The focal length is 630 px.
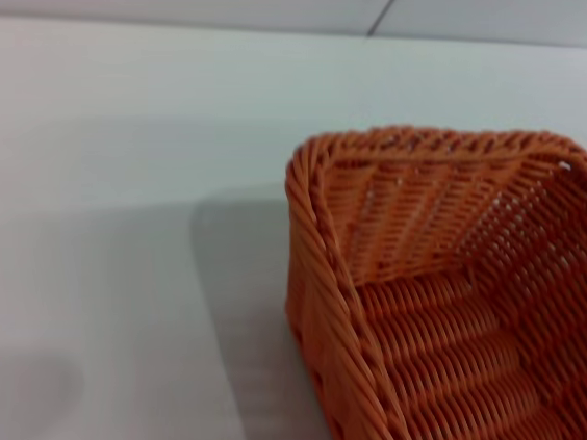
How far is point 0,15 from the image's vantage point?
371mm

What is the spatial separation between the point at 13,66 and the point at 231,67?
13.6 centimetres

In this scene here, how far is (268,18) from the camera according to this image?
17.90 inches

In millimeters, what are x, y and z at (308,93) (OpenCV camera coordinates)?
(10, -88, 439)

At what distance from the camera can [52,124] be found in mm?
336

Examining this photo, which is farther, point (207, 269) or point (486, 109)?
point (486, 109)

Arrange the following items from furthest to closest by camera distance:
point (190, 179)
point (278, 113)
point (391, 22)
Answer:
point (391, 22), point (278, 113), point (190, 179)

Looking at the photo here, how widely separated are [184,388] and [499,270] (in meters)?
0.20

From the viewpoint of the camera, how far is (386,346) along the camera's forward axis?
0.33 metres

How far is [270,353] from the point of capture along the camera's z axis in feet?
1.01

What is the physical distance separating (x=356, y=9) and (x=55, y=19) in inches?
8.56

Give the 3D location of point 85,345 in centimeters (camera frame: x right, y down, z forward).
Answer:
(-9.0, 5.5, 27.3)

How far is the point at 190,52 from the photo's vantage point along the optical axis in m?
0.41

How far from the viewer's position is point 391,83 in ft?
1.59

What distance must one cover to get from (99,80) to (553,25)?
0.42 metres

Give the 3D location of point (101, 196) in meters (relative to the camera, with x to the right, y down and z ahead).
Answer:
(-0.098, -0.012, 0.322)

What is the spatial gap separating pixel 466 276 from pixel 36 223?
0.812 ft

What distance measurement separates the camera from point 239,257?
334mm

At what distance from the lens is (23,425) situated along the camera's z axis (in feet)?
0.81

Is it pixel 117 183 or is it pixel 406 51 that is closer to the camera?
pixel 117 183

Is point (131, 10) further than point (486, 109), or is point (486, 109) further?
point (486, 109)

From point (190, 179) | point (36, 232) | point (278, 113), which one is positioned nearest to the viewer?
point (36, 232)
